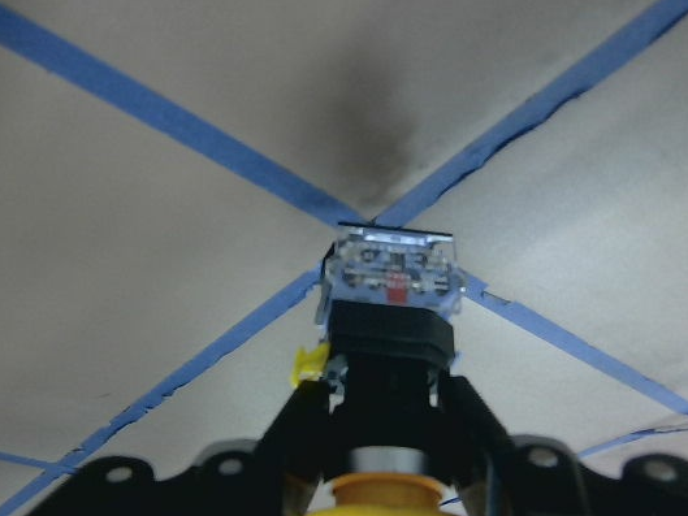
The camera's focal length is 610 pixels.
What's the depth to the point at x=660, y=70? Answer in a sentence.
The distance from the camera to the point at x=660, y=70 is 15.6 centimeters.
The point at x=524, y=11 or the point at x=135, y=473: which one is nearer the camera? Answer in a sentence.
Between the point at x=524, y=11 and the point at x=135, y=473, the lens is nearest to the point at x=135, y=473.
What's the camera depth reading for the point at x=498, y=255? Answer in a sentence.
The z-distance from the camera to the point at x=498, y=255 is 21.2 centimeters.
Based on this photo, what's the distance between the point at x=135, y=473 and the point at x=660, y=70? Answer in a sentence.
The straight-line distance between the point at x=135, y=473 and the point at x=660, y=70 is 15.4 centimeters.
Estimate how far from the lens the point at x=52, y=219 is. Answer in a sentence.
In this image, the depth of the point at x=52, y=219 is roughly 18.3 centimeters.
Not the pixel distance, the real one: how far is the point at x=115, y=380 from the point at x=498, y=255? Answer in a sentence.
Taking depth into account, the point at x=115, y=380 and the point at x=498, y=255 are 16.9 centimeters apart.
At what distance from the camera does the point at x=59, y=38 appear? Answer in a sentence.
The distance from the camera to the point at x=59, y=38 is 13.8 centimeters.
